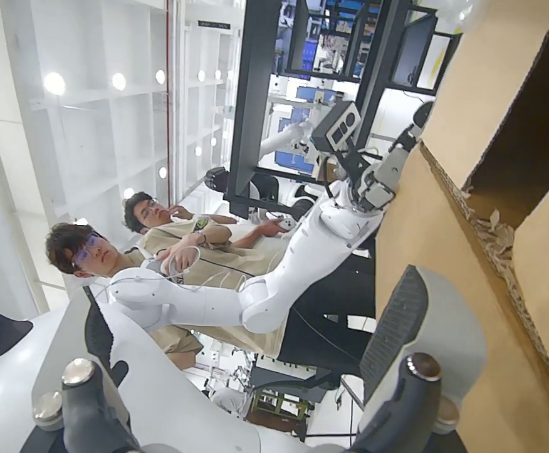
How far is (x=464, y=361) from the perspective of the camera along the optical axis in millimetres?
77

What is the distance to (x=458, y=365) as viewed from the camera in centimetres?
7.6

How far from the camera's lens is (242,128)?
2.952 ft

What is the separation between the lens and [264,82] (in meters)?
1.039

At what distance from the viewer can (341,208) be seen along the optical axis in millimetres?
546

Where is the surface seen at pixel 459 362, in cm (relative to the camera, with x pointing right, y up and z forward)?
(4.7, -3.5, 7.7)

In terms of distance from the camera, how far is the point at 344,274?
1.023m

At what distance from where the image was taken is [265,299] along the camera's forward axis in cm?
68.2

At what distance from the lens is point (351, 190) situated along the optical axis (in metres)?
0.485

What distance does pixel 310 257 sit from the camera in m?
0.615
